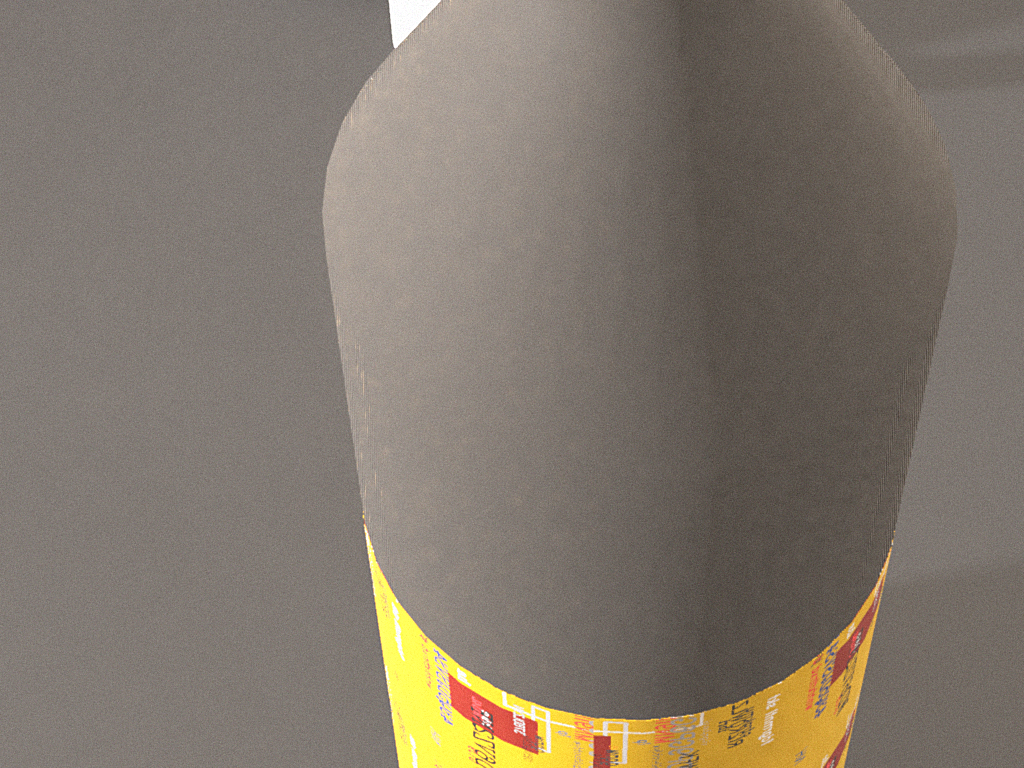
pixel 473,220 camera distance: 34cm
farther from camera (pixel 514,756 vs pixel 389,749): Pixel 389,749
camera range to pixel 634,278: 33cm
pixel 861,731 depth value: 58cm
